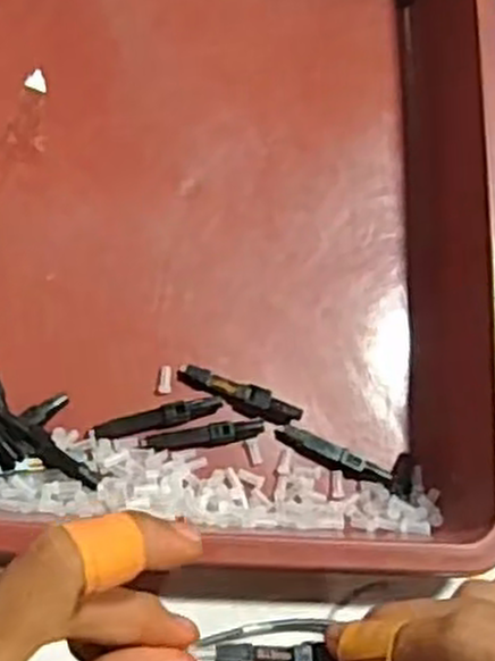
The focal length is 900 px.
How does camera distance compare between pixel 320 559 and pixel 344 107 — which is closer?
pixel 320 559

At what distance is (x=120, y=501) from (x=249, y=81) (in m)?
0.217

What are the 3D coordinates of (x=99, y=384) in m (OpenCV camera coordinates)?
(-0.065, 0.024, 0.393)

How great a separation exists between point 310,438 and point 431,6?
22.4 cm

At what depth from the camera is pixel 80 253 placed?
0.411 meters

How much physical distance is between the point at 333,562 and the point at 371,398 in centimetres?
8.8

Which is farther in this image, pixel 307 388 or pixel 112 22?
pixel 112 22

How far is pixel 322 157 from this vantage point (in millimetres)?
445

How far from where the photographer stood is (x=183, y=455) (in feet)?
1.263

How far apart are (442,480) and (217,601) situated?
0.110m

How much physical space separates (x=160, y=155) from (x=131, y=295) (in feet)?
0.237

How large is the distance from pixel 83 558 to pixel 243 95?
0.287 metres

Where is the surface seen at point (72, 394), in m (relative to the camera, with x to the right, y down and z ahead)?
(-0.077, 0.028, 0.388)

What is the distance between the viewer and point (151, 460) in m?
0.379

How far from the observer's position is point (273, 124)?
1.460 ft

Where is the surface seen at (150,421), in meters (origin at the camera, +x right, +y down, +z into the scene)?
(-0.042, 0.040, 0.387)

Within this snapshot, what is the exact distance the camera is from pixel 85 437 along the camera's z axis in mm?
381

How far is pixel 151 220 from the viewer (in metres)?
0.421

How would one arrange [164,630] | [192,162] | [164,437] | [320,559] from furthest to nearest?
[192,162] → [164,437] → [320,559] → [164,630]

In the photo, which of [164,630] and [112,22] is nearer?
[164,630]

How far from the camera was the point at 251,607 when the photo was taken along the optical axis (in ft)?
1.189

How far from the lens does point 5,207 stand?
0.407 m

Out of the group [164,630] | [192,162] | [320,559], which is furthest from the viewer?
[192,162]
